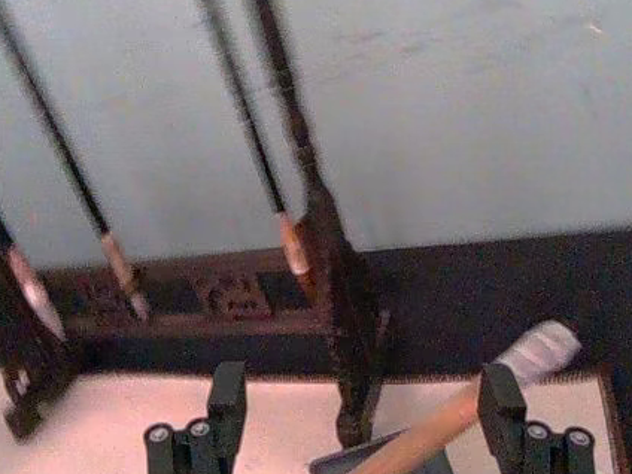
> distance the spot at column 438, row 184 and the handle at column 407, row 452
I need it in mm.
276 millimeters
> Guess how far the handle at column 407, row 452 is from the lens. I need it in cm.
23.4 centimeters
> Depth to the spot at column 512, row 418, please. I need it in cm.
14.7 centimeters
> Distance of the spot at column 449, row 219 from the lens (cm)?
48.5 centimeters
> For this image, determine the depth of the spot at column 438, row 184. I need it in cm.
47.0 centimeters
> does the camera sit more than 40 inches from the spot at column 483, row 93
no
